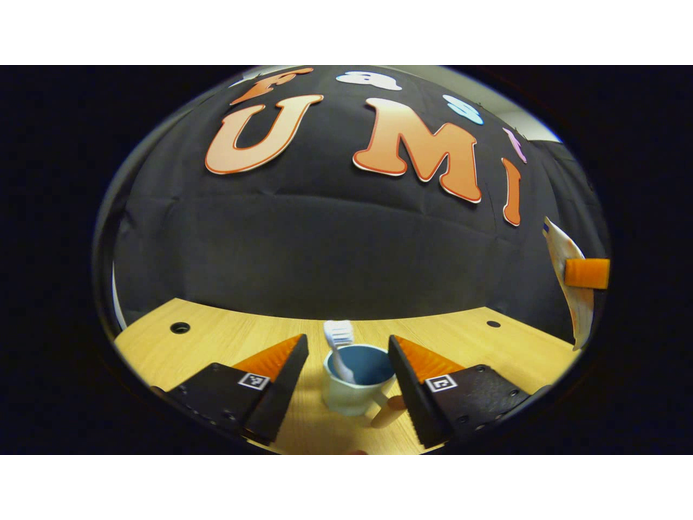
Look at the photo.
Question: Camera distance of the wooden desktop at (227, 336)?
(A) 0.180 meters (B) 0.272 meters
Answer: B

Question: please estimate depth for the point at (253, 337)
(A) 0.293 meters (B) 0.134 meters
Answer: A

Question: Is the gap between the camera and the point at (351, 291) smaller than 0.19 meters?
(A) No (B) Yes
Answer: A

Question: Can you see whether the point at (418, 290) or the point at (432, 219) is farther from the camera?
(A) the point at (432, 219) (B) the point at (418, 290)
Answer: B

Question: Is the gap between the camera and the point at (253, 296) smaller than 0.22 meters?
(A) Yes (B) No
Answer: B

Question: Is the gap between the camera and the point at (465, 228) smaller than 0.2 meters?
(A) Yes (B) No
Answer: B

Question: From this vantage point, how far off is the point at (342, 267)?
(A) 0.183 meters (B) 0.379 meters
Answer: B

